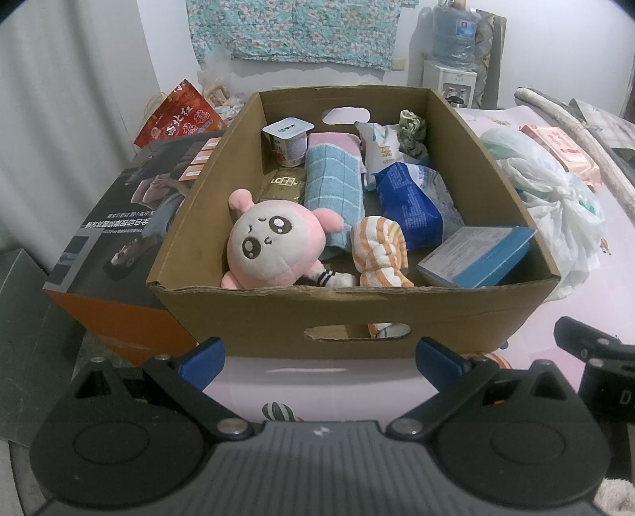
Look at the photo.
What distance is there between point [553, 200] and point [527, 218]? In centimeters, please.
About 11.7 centimeters apart.
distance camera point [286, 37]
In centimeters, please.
Close to 132.3 centimeters.
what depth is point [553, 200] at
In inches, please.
I'd estimate 9.5 inches.
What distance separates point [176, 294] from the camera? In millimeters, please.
It's about 177 millimeters away.
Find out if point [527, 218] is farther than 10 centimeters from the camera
Yes
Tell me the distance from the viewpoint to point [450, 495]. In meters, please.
0.037 meters or so.
